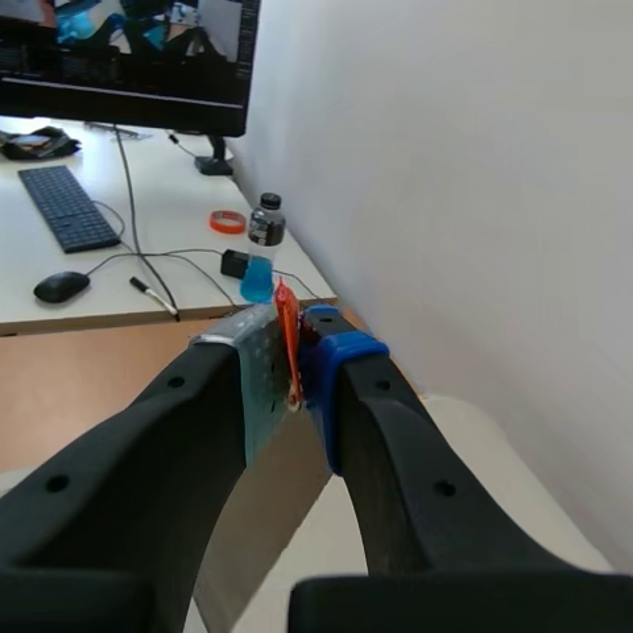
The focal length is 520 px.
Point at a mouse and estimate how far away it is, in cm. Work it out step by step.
Location: (61, 286)
Opposite edges: (38, 298), (86, 274)
Span in pixels = sqrt((86 - 38)^2 + (298 - 274)^2) = 54 px
Actual span ≈ 9.4 cm
Depth = focal length * actual span / span in pixels = 520 * 9.4 / 54 = 90.5 cm
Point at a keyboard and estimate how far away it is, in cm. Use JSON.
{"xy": [66, 207], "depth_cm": 114.5}
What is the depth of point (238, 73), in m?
1.24
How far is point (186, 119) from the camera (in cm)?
125.0
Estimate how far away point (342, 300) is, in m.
1.14
